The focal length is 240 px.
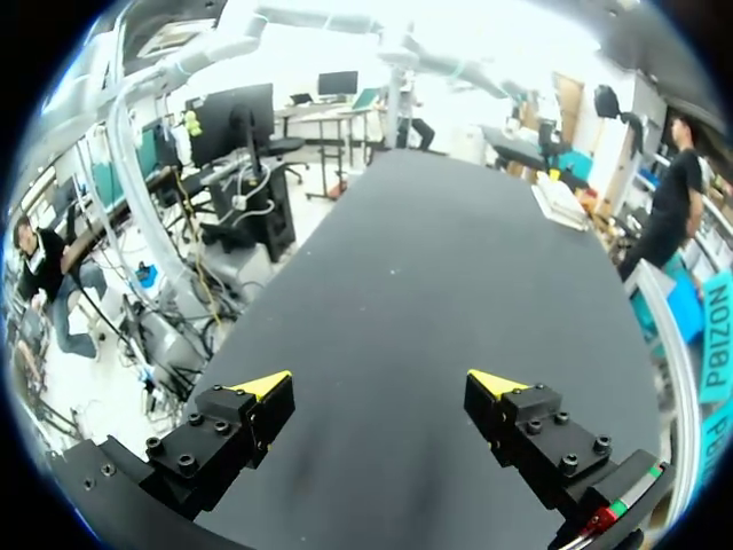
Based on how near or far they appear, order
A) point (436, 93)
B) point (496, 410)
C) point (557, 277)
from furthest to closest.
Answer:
point (436, 93)
point (557, 277)
point (496, 410)

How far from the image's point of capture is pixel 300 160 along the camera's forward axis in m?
2.757

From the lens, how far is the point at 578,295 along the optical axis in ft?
1.065

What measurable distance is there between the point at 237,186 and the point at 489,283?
4.224 ft

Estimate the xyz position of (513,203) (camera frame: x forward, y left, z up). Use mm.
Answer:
(535, -347, 211)

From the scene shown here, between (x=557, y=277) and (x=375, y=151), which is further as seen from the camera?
(x=375, y=151)

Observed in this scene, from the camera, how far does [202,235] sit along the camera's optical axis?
95.4 centimetres

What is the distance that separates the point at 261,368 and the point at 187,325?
3.326ft

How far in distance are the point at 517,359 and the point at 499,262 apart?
0.174 m

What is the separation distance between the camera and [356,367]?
233mm

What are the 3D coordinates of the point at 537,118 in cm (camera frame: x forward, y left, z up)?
(51.3, -50.4, 53.0)

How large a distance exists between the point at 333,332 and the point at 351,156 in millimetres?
2566

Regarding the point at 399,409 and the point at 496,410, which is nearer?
the point at 496,410

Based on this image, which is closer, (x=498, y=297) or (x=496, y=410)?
(x=496, y=410)

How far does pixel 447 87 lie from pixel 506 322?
9.368 ft

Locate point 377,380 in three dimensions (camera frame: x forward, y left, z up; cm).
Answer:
(22.4, 0.2, -9.4)

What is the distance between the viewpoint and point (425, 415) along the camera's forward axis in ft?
0.662

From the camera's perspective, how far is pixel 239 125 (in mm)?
872

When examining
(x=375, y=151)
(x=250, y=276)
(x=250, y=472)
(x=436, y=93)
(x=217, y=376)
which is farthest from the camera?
(x=436, y=93)

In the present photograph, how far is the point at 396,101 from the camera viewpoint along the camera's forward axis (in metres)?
1.513

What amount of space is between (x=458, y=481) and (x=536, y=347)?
189 millimetres

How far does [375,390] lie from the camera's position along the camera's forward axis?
21.8cm

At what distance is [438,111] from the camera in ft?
7.397
